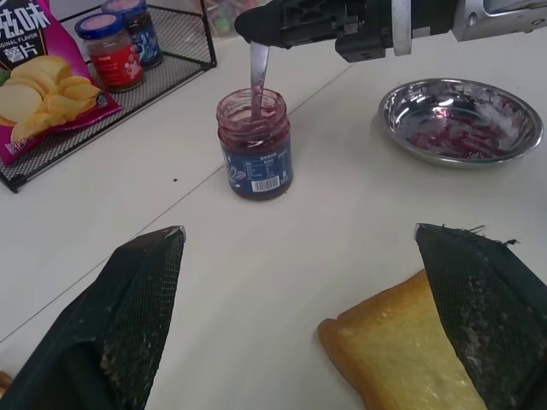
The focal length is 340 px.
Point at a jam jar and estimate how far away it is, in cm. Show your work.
Pixel: (253, 145)
Opposite edges: (221, 147), (289, 141)
Span in pixels = √((289 - 221)² + (147 - 141)²) = 68 px
Real span ≈ 5.3 cm
Depth = focal length · real span / span in pixels = 340 · 5.3 / 68 = 26.5 cm
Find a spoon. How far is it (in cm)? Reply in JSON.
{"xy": [259, 72], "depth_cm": 25.0}
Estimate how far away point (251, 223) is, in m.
0.28
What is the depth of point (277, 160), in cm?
26.5
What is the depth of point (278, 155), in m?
0.26
